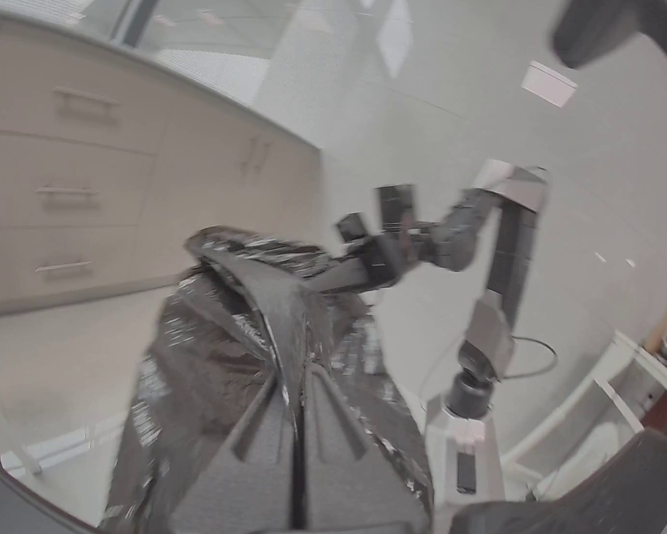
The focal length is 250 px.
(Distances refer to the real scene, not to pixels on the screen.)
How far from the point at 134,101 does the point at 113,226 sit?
0.347 m

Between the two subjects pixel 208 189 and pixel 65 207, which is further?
pixel 208 189

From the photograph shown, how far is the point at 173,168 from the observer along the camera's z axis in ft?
1.966

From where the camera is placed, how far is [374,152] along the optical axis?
1093 mm

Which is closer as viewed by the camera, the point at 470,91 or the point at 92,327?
the point at 92,327

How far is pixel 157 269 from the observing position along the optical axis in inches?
30.28

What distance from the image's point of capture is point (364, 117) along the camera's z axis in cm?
107.7

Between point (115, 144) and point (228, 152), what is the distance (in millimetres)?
381

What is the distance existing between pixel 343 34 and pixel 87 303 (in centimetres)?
170.8

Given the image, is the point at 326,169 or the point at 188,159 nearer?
the point at 188,159

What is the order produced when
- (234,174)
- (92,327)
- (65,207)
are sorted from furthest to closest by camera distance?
(234,174) → (92,327) → (65,207)

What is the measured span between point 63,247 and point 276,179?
849mm

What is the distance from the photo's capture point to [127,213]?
0.552m

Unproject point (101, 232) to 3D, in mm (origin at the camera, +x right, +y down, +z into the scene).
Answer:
(-628, -78, 506)

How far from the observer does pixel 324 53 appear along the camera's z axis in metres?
1.078

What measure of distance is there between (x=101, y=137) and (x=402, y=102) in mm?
1157

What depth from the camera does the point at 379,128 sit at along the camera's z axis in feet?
3.486

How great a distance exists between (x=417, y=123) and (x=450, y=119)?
0.149 meters

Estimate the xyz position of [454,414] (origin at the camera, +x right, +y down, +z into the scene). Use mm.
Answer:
(234, 281, 431)

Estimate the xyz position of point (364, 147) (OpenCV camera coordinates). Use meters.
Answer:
(0.159, -0.556, 1.105)

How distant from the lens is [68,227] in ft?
1.351

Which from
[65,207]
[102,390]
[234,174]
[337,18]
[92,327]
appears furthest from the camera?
[337,18]

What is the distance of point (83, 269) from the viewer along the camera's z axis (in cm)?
50.8
